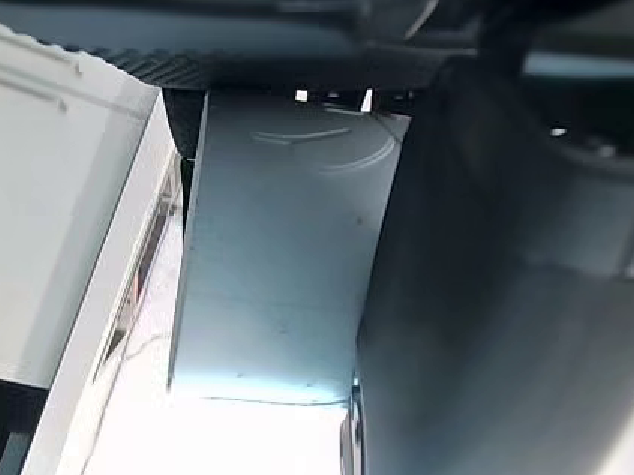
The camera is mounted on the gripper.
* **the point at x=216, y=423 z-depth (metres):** 1.205
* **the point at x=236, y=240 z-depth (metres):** 0.078
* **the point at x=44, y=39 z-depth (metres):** 0.058
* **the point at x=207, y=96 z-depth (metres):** 0.086
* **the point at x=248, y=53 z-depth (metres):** 0.060
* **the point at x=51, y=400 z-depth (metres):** 0.583
